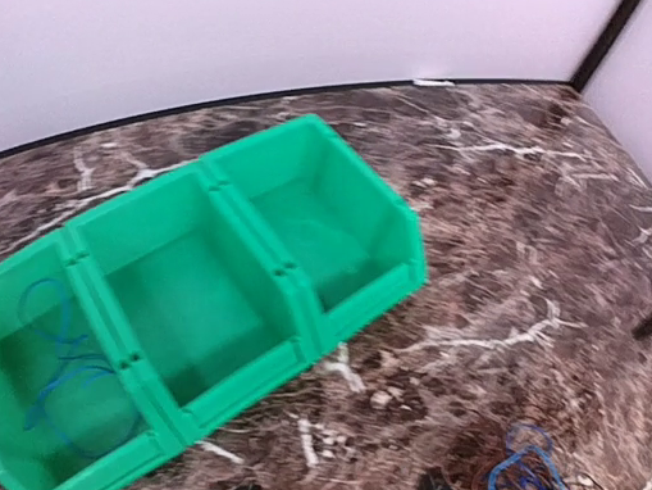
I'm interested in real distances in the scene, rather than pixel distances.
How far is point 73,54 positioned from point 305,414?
431 mm

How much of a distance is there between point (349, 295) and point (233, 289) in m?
0.102

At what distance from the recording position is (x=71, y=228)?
289 millimetres

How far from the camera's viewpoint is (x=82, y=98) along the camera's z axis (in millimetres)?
440

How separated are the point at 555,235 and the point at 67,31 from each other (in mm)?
595

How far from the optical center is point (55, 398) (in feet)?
0.956

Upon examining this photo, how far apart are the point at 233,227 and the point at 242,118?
8.84 inches

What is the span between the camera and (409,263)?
0.367m

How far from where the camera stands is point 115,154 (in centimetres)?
43.6

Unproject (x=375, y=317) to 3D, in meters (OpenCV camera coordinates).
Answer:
(0.044, 0.064, 0.384)

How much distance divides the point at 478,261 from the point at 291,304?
0.231 meters

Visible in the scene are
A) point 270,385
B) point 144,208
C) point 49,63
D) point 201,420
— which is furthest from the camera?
point 49,63

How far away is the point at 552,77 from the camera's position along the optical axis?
2.424 ft

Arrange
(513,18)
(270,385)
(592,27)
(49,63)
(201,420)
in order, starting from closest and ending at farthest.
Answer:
(201,420), (270,385), (49,63), (513,18), (592,27)

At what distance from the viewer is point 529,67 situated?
69.3 cm

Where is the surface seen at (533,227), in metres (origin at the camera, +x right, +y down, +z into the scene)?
(0.246, -0.023, 0.482)

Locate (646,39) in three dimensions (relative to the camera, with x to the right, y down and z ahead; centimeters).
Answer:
(58.3, -38.8, 59.8)

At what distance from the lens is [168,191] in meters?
0.335

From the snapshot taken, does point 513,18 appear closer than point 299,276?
No

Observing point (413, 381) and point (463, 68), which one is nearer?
point (413, 381)

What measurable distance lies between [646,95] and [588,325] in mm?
526

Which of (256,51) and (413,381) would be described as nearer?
(413,381)

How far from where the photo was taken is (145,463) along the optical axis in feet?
0.831
